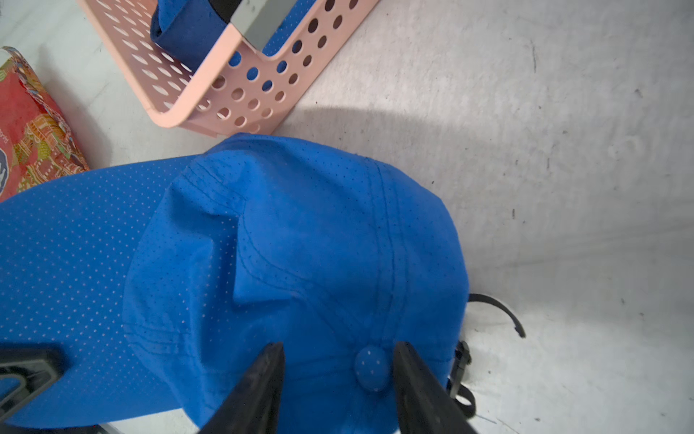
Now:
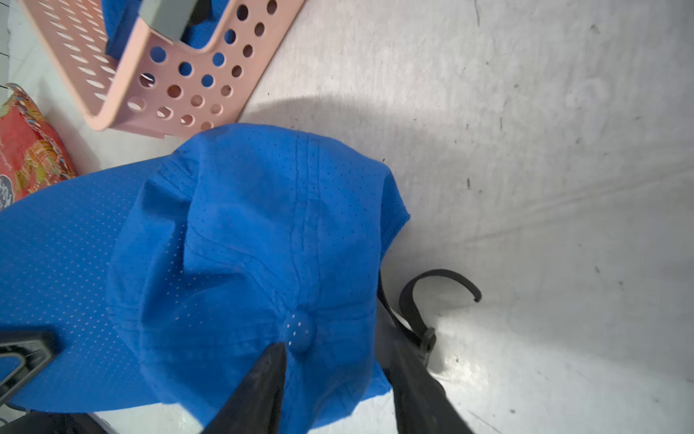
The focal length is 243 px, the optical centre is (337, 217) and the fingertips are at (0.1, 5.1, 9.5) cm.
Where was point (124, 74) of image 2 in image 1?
[205, 77]
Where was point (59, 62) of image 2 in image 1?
[116, 49]
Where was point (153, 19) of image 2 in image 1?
[247, 29]
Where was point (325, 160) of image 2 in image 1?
[404, 196]
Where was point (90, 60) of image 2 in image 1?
[139, 47]
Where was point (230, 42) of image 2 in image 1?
[295, 52]
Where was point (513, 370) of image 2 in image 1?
[540, 383]
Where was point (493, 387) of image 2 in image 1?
[521, 397]
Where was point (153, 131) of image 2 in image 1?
[209, 130]
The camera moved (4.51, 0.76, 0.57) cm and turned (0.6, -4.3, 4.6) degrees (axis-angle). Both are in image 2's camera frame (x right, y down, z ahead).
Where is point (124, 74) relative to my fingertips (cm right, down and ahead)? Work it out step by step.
Same point in image 1: (205, 77)
Lens distortion: small
Corrected for the turn = (205, 77) rotated by (-0.6, 4.3, -4.6) degrees = (218, 95)
Parallax in x = 218 − 124 = 94 px
Pixels from centre = 218 − 337 = -119 px
Depth = (focal length × move right − pixels from centre × move ahead) ÷ parallax = (243 × 4.51 − (-119) × 0.57) ÷ 94 = (1095.93 − (-67.83)) ÷ 94 = 1163.76 ÷ 94 = 12.4 cm
Right of the camera ≈ -10.9 cm
Down from the camera ≈ -6.8 cm
Offset = (right, down, depth) − fingertips = (-10.9, -6.8, 12.4) − (0.1, 5.1, 9.5) = (-11.0, -11.9, 2.9) cm
If I closed now, would that point be between the fingertips? no
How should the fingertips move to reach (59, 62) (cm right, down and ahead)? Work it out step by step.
Same point in image 1: (116, 49)
Lens distortion: small
Corrected for the turn = (116, 49) rotated by (-0.6, 4.3, -4.6) degrees = (137, 79)
Parallax in x = 137 − 59 = 78 px
Pixels from centre = 137 − 337 = -200 px
Depth = (focal length × move right − pixels from centre × move ahead) ÷ parallax = (243 × 4.51 − (-200) × 0.57) ÷ 78 = (1095.93 − (-114)) ÷ 78 = 1209.93 ÷ 78 = 15.5 cm
Right of the camera ≈ -17.8 cm
Down from the camera ≈ -9.3 cm
Offset = (right, down, depth) − fingertips = (-17.8, -9.3, 15.5) − (0.1, 5.1, 9.5) = (-17.9, -14.4, 6.0) cm
If I closed now, would that point be between the fingertips? no
